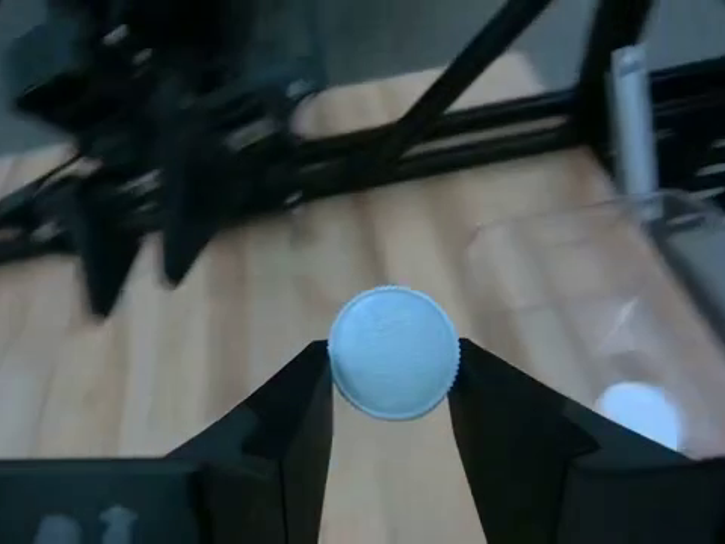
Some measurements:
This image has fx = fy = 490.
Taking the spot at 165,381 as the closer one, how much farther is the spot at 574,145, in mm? 114 millimetres
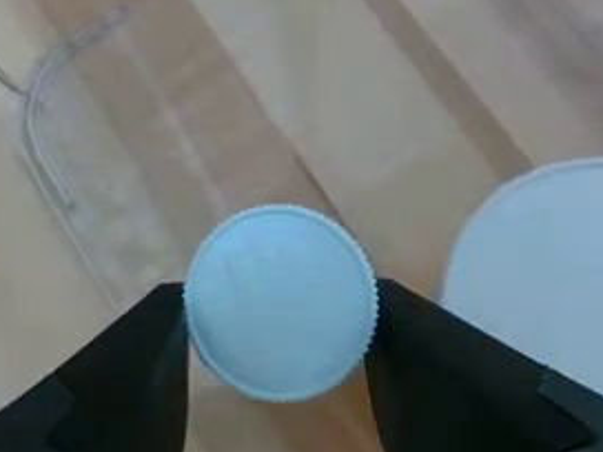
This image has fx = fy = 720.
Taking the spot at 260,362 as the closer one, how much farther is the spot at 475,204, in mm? 77 millimetres
